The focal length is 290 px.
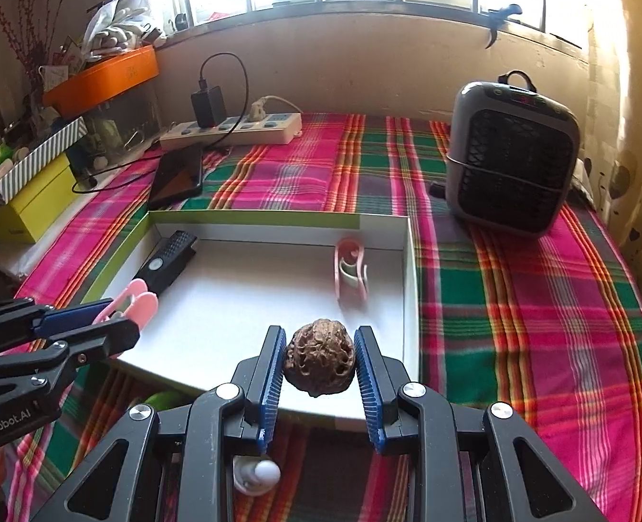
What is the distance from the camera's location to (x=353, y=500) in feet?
0.382

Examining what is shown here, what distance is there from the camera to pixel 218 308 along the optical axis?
210 mm

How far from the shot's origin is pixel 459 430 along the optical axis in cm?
6.5

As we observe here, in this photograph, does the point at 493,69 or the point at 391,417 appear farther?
the point at 493,69

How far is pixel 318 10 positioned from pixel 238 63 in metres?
0.192

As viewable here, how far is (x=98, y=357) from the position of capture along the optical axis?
0.107 meters

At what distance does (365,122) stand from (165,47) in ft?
1.564

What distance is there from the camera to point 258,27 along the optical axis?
41.7 cm

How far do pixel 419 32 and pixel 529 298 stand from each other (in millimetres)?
460

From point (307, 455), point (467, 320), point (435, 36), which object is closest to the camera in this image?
point (307, 455)

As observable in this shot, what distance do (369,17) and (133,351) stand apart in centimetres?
57.3

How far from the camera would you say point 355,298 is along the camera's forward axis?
207 millimetres

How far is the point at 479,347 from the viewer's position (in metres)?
0.170

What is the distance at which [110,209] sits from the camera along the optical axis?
33.4 cm

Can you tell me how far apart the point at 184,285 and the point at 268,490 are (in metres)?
0.171

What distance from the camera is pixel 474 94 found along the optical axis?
0.594 feet

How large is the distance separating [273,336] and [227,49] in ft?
1.941

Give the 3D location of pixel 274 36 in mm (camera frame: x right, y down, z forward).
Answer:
(-85, -421, 427)

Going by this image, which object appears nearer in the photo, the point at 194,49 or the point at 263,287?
the point at 263,287

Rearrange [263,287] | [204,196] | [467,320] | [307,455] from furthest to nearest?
1. [204,196]
2. [263,287]
3. [467,320]
4. [307,455]

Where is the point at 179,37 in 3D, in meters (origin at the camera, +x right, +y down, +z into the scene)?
(-0.300, -0.480, 0.437)

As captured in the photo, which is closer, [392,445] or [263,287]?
[392,445]

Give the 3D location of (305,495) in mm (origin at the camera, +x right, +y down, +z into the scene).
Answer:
(-8, 125, 120)
